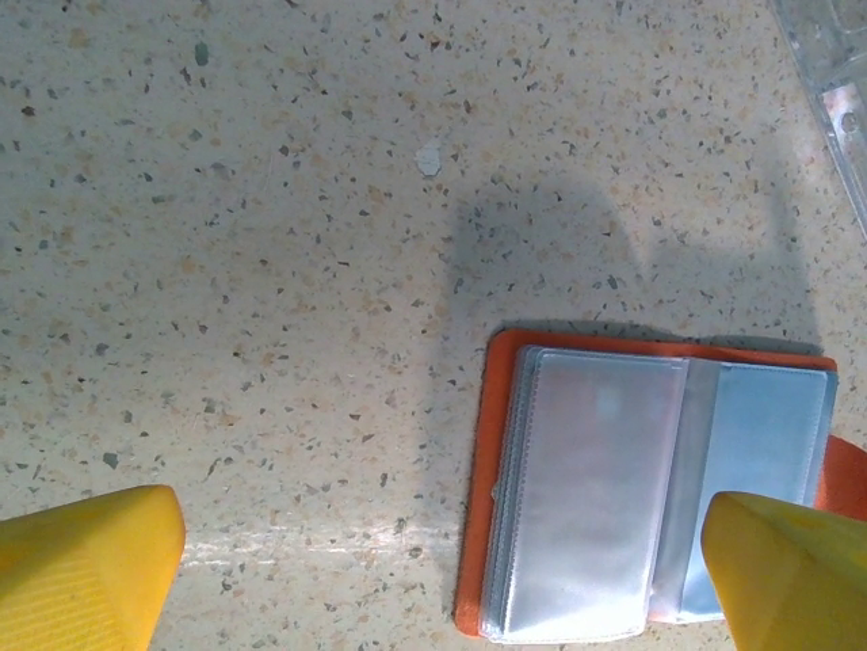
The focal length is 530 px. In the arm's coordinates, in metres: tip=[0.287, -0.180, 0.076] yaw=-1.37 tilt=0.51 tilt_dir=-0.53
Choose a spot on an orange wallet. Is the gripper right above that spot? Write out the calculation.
Orange wallet: pixel (636, 510)
Spot straight below the gripper: (364, 421)
Error right in the picture ≈ 0.087 m
Error up in the picture ≈ -0.035 m
Picture right, in the arm's axes = (cos(yaw), sin(yaw)) = (cos(-1.37), sin(-1.37)) = (0.199, -0.980)
Picture up, in the arm's axes = (-sin(yaw), cos(yaw)) = (0.980, 0.199)
Move = error right · picture right + error up · picture up = 0.087 · (0.199, -0.980) + (-0.035) · (0.980, 0.199) = (-0.017, -0.092) m
Goal = tip + move = (0.287, -0.180) + (-0.017, -0.092) = (0.270, -0.272) m
Length of the move = √((-0.017)² + (-0.092)²) = 0.094 m
Lined up (within 0.02 m)? 0.094 ≥ 0.02, so no
